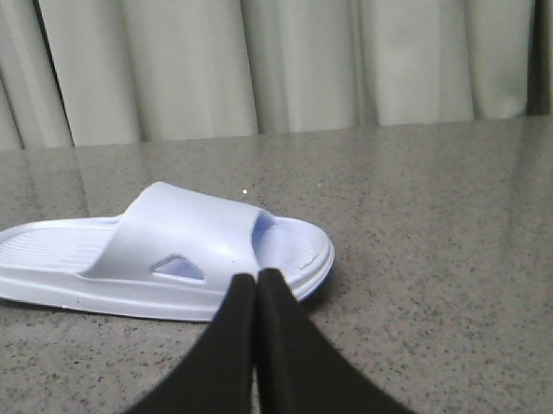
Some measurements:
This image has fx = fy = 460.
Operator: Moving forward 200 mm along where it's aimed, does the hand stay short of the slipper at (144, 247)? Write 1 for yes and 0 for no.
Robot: 0
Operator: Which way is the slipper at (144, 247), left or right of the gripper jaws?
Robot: left
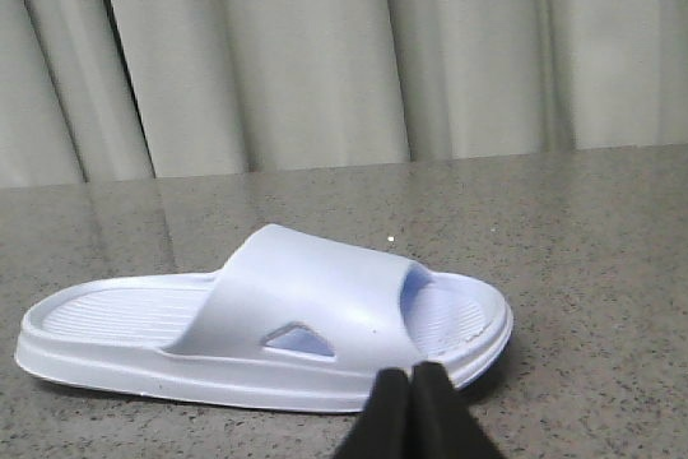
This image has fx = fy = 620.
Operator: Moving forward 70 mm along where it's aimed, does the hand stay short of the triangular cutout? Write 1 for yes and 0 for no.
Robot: 1
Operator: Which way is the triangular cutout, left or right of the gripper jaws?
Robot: left
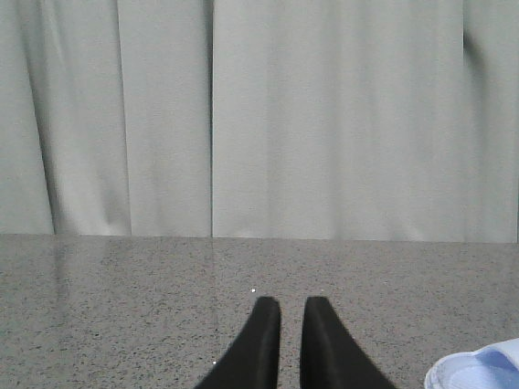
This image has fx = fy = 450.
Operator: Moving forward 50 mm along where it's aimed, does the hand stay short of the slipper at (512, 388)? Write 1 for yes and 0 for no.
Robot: 1
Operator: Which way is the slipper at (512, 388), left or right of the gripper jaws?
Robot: right
